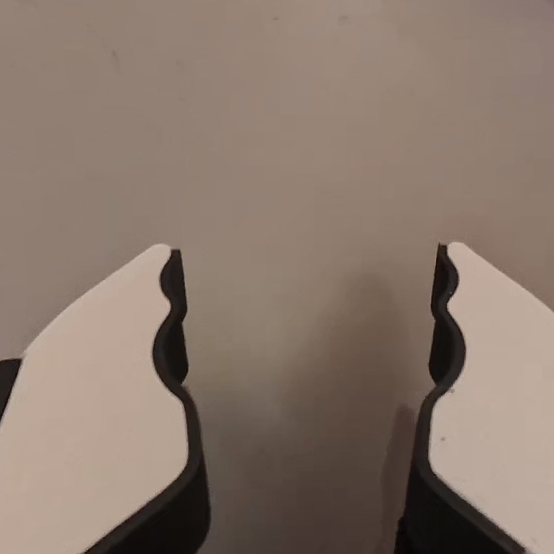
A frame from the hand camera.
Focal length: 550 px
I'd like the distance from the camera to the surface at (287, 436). 168 millimetres
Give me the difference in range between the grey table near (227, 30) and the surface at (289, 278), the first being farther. 61 millimetres
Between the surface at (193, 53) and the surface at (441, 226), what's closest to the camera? the surface at (441, 226)
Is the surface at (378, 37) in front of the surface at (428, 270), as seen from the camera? no
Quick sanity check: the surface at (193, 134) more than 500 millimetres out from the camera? no
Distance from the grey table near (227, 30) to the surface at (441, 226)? 134 millimetres
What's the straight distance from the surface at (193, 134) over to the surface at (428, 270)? 107 millimetres
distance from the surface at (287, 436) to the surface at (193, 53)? 171 millimetres
